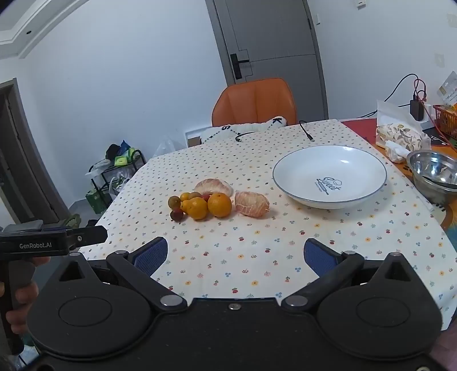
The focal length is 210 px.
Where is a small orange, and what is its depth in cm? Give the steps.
Position in the image: (219, 202)
Endpoints: (219, 192), (219, 217)
Apparent size = 217 - 192 = 25 px
Actual size ≈ 4.1 cm
Distance = focal length * actual size / apparent size = 210 * 4.1 / 25 = 34.4 cm
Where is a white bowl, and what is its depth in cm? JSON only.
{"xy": [322, 177], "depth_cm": 38.1}
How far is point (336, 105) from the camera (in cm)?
156.2
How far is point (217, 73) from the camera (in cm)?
165.2
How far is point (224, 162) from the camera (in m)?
0.558
